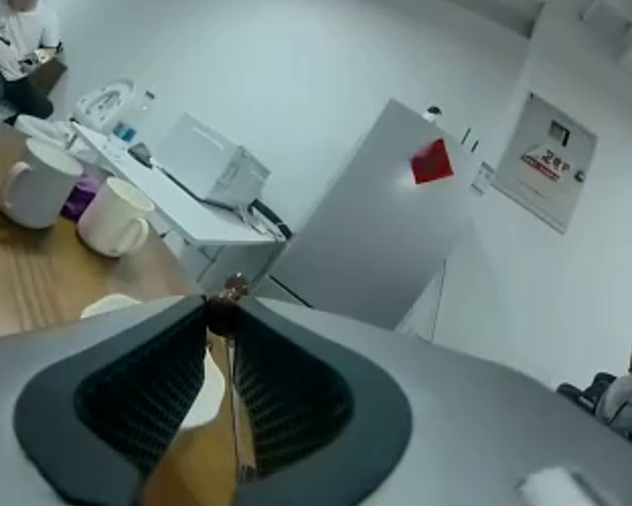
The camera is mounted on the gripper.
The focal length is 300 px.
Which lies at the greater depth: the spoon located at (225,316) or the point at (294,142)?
the point at (294,142)
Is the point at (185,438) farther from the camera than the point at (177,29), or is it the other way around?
the point at (177,29)
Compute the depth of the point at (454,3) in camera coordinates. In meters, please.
1.61m
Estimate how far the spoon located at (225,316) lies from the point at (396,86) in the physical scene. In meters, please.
1.90m
